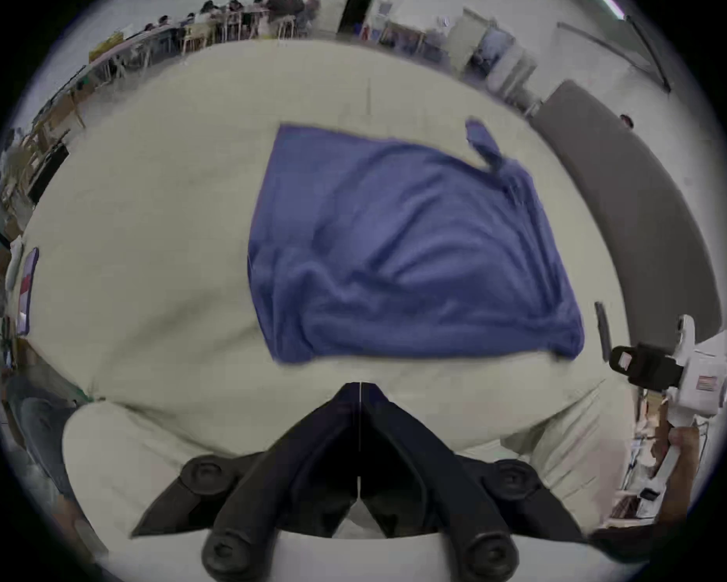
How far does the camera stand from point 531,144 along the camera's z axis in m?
0.662

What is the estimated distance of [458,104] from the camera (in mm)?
509

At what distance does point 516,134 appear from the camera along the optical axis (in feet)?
2.054

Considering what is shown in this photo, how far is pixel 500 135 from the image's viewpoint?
51.9 centimetres
